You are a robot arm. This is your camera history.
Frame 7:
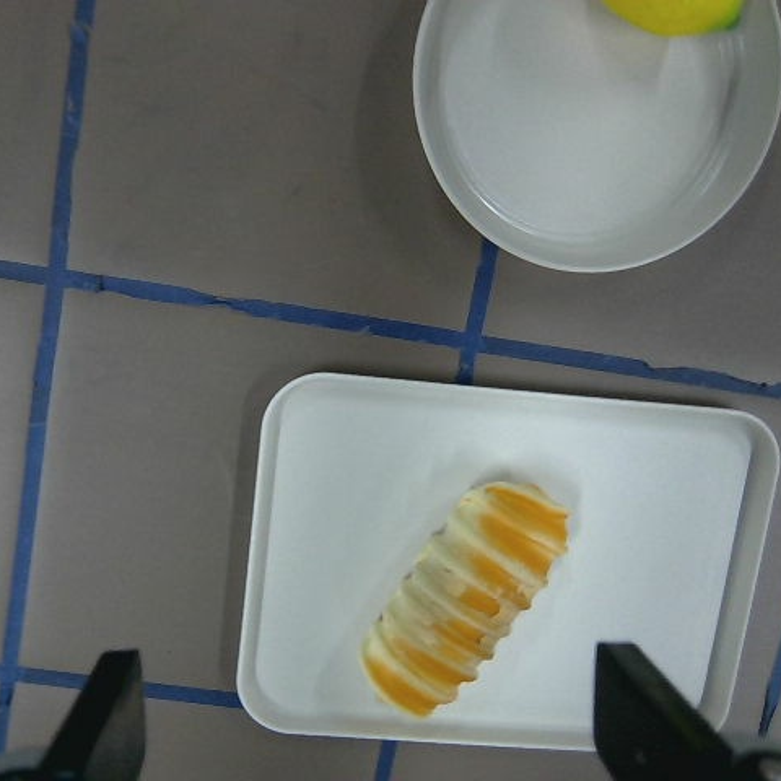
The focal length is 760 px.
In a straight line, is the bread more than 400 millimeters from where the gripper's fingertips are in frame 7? No.
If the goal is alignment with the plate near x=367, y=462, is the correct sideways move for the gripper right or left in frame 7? Right.
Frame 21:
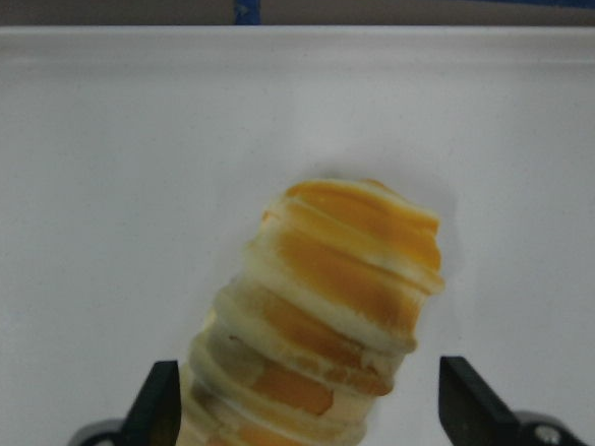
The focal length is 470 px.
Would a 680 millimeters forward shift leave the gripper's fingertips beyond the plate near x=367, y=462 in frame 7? Yes.
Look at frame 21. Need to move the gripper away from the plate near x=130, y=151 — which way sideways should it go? Right.
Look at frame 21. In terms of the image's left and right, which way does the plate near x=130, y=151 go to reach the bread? Right.
